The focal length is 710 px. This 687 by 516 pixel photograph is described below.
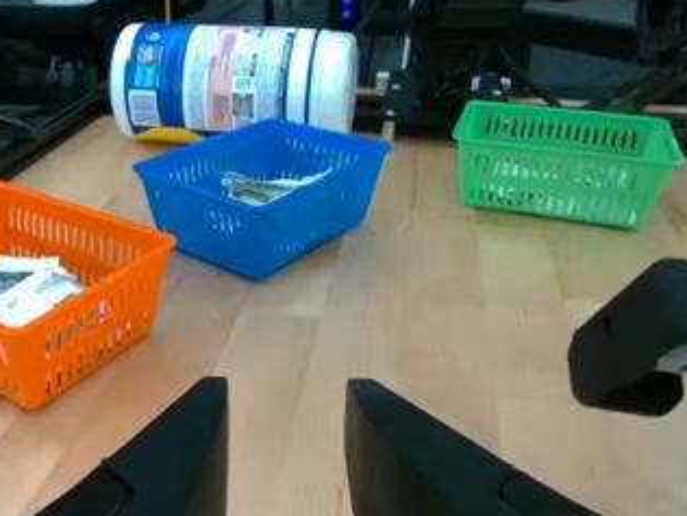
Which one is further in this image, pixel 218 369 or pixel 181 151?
pixel 181 151

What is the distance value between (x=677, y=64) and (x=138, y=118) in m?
0.454

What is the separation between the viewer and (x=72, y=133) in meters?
0.686

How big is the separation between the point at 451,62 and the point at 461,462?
67.9 centimetres

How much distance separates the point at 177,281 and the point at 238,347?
8.0 centimetres

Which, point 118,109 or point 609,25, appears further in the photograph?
point 609,25

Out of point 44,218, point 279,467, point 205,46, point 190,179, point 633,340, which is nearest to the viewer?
point 633,340

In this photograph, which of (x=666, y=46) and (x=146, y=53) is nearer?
(x=666, y=46)

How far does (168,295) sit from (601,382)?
26.1 centimetres

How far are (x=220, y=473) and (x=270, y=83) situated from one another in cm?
55.3

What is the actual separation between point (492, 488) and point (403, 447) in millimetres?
12

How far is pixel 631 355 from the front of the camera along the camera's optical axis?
216 mm

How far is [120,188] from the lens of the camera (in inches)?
22.35

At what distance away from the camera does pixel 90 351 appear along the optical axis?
331 mm

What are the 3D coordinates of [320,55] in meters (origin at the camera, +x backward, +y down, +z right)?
(-0.609, -0.171, -0.022)

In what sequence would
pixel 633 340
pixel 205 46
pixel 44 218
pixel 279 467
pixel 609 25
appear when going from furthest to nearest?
pixel 609 25
pixel 205 46
pixel 44 218
pixel 279 467
pixel 633 340

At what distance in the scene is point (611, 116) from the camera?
1.970 ft

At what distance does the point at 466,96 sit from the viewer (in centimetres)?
73.8

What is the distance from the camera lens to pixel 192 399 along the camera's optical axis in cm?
9.4

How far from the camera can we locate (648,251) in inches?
20.72

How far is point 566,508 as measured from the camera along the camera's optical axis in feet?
0.225

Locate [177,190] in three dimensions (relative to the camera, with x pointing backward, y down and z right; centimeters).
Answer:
(-43.6, -4.3, -10.6)

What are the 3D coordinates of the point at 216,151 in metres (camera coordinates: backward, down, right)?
(-0.514, -0.078, -0.095)
